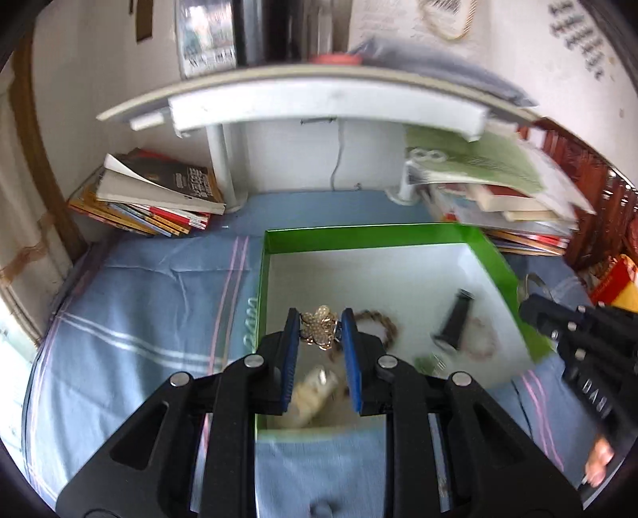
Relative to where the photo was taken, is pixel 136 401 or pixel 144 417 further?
pixel 136 401

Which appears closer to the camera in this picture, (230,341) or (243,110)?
(243,110)

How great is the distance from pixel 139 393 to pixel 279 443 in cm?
15.7

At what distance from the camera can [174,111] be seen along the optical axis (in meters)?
0.134

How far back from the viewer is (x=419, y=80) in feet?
0.448

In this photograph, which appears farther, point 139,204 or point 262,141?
point 262,141

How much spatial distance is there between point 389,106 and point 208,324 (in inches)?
10.97

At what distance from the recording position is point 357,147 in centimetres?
45.2

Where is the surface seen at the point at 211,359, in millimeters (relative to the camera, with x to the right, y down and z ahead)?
(-113, 113, 224)

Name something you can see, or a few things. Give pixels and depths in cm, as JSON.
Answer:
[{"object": "gold flower-shaped jewel", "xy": [319, 333], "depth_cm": 12.0}, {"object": "grey shelf", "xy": [319, 100], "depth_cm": 14.2}, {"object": "blue cloth", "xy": [140, 319], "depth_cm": 24.7}, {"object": "green-walled box", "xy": [359, 235], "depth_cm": 27.5}]

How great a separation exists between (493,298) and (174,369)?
0.383 m

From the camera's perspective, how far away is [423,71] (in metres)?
0.168

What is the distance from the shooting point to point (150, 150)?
15.24 inches

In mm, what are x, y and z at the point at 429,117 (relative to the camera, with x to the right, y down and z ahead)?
(83, -101, 150)

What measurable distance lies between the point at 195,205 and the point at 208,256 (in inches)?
3.35

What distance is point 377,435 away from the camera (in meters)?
0.171

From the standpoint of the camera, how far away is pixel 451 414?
56mm

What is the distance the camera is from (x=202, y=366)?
21.7 cm
